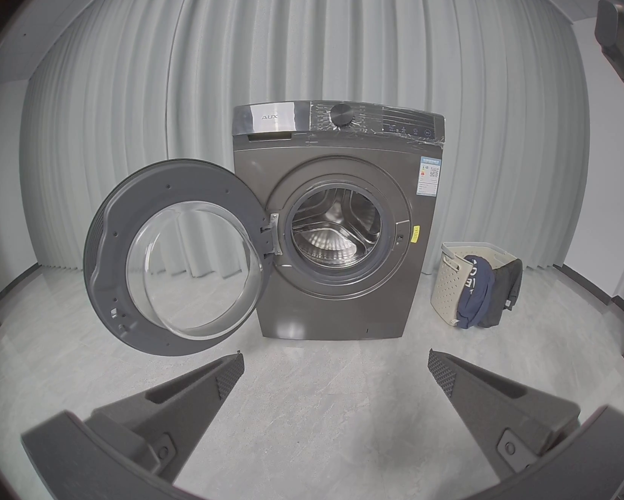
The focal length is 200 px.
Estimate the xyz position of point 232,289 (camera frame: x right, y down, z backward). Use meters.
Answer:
(-0.483, 0.236, -1.145)

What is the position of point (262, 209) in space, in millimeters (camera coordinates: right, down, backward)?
(-131, -106, -511)

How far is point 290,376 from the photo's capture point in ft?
2.065

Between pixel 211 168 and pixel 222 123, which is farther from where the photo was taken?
pixel 222 123

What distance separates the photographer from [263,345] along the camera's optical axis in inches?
30.12

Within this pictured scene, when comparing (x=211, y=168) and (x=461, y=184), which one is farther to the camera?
(x=461, y=184)

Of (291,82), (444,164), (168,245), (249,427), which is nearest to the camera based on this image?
(249,427)

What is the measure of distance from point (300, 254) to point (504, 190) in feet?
4.801

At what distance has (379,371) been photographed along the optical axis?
0.626m

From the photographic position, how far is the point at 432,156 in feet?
1.508

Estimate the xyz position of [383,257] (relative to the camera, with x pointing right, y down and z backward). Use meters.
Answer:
(0.228, 0.023, -0.600)

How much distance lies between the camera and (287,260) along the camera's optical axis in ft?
2.077

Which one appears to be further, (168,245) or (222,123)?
(168,245)

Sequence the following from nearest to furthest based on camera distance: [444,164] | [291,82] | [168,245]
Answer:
[291,82]
[444,164]
[168,245]

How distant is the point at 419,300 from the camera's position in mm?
984

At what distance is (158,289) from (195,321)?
509 millimetres

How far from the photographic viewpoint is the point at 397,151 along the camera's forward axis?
0.465 m

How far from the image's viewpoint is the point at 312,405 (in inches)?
20.68

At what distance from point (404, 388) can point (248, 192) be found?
0.784 meters

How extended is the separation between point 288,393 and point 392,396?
352mm

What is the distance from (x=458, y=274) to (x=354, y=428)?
720 millimetres

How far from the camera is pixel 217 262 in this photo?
120.7 cm

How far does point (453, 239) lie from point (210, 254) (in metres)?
1.609
